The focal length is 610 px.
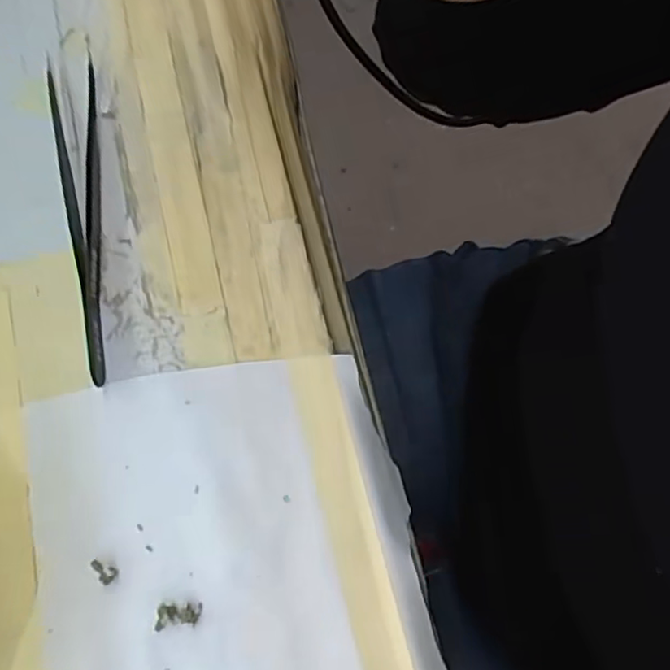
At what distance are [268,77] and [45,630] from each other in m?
0.20

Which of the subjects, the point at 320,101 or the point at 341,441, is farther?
the point at 320,101

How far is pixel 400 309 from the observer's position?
0.41 meters

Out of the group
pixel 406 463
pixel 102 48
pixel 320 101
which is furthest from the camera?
pixel 320 101

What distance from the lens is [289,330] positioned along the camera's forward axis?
0.671 feet

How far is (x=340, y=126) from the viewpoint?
1055mm

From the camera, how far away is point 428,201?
1.10 meters

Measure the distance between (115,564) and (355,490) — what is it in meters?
0.07

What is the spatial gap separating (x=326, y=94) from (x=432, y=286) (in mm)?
714

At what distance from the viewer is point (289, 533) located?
0.608 feet

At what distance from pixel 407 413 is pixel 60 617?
0.23 metres

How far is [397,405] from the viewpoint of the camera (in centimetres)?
37.3

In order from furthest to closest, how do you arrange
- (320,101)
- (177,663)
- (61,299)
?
(320,101)
(61,299)
(177,663)

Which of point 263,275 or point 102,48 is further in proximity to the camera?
point 102,48

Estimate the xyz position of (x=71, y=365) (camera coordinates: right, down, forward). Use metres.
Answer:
(-0.086, 0.010, 0.198)

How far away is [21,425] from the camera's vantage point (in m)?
0.19

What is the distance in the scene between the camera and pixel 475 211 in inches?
42.90

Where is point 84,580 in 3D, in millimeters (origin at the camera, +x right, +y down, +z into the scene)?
(-74, 73, 179)

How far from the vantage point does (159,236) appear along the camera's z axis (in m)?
0.21

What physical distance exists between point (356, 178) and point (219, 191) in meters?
0.91

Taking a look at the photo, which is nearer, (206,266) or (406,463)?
(206,266)

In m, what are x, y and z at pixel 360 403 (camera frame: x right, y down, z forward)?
(0.008, 0.023, 0.201)

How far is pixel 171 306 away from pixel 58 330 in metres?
0.04
